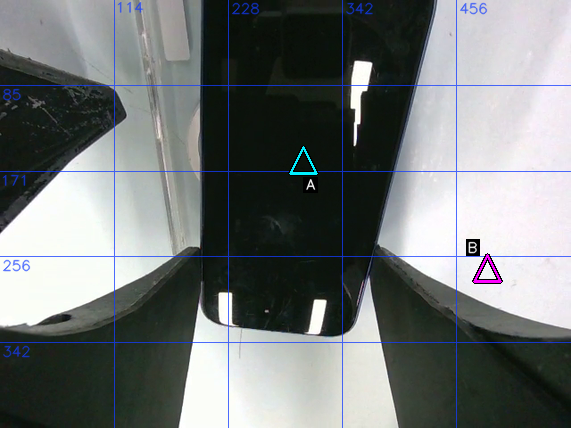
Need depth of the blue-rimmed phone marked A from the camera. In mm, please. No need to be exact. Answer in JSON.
{"value_mm": 132}

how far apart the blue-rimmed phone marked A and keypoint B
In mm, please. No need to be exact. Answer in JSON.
{"value_mm": 106}

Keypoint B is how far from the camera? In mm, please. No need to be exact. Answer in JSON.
{"value_mm": 168}

